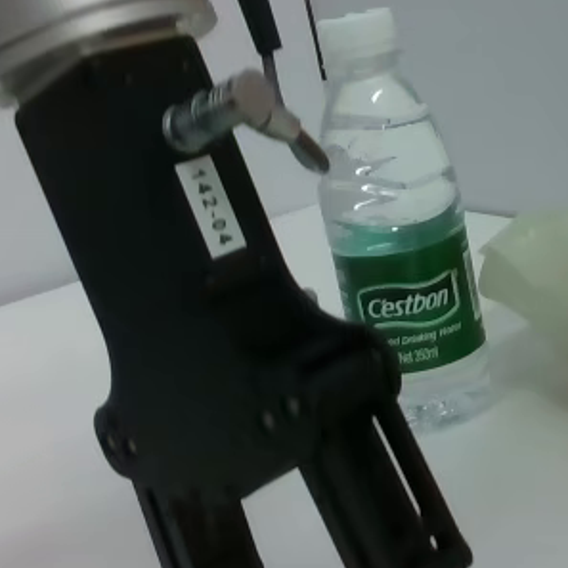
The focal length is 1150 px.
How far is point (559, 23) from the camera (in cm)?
72.1
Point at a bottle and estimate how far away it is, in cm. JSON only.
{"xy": [389, 194], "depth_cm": 47.5}
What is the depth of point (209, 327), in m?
0.243
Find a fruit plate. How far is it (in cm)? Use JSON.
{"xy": [547, 261], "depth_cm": 57.1}
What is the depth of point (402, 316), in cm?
48.3
